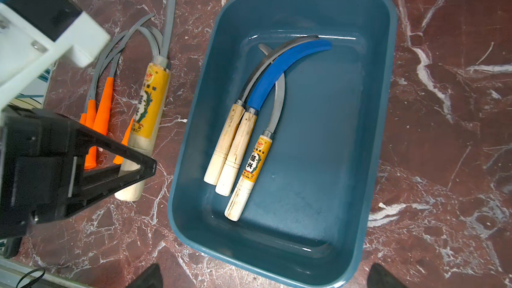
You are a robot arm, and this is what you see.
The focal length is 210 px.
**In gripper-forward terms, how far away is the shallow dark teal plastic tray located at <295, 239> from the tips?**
15.4 cm

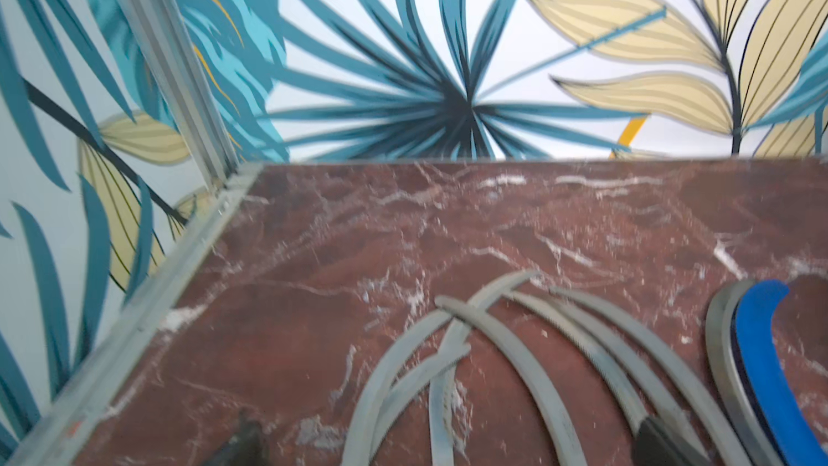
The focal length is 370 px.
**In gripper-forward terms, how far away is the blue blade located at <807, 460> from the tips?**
6.5 cm

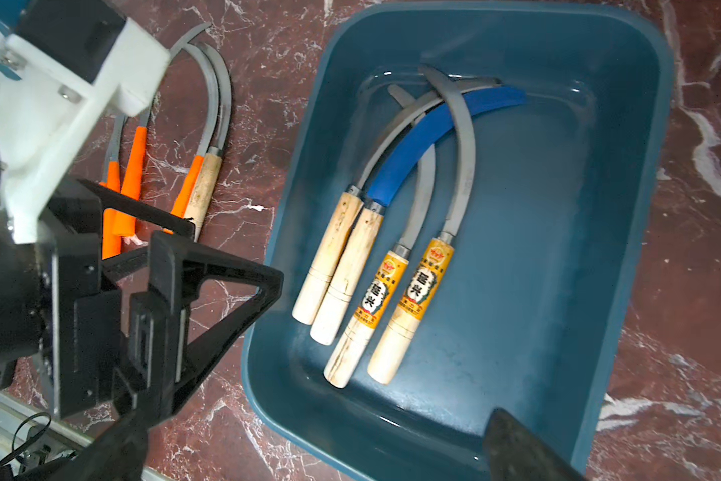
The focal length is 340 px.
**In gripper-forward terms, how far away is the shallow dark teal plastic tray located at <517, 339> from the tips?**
15.7 cm

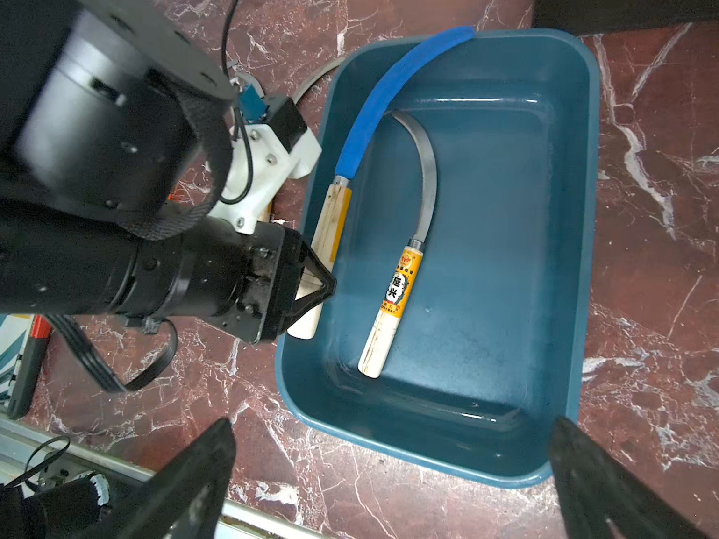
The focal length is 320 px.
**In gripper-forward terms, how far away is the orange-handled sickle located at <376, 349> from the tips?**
17.9 cm

